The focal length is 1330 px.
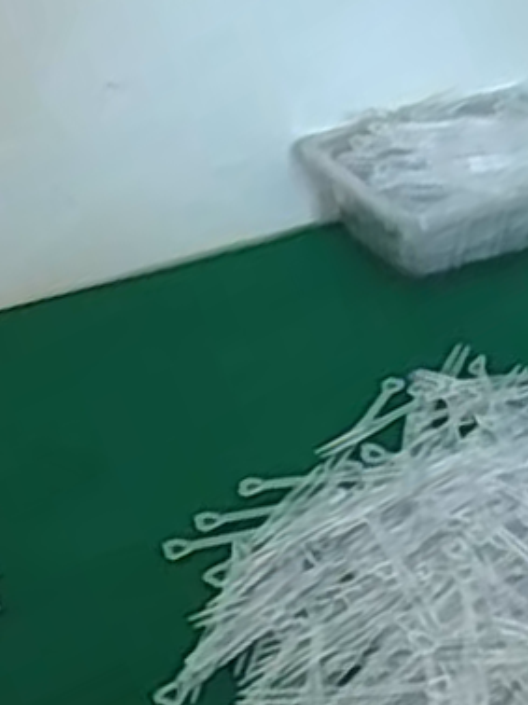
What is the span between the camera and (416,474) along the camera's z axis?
612 mm

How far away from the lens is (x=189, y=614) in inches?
21.97

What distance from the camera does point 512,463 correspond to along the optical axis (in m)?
0.612

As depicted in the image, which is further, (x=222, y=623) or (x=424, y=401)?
(x=424, y=401)

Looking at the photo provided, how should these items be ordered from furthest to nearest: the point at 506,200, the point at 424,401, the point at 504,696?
the point at 506,200, the point at 424,401, the point at 504,696

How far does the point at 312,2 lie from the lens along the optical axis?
820 millimetres

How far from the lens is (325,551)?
581mm

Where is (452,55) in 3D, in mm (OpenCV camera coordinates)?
(119, -187, 845)

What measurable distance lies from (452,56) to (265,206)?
0.153 metres

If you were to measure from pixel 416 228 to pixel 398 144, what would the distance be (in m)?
0.071

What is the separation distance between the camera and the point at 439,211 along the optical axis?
2.444 ft

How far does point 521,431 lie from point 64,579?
0.229 metres

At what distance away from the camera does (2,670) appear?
20.90 inches

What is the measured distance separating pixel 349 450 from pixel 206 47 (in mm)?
296

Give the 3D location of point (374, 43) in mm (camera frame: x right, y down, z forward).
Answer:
(69, -192, 835)

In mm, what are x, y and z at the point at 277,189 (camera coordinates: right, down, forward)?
(8, -101, 828)

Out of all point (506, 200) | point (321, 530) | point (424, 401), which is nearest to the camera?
point (321, 530)

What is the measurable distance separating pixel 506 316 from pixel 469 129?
120 mm

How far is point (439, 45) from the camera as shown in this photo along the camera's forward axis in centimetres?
84.2

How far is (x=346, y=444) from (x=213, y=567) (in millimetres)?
105

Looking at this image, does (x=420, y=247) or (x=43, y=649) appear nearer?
(x=43, y=649)

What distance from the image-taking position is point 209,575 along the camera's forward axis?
1.883 ft
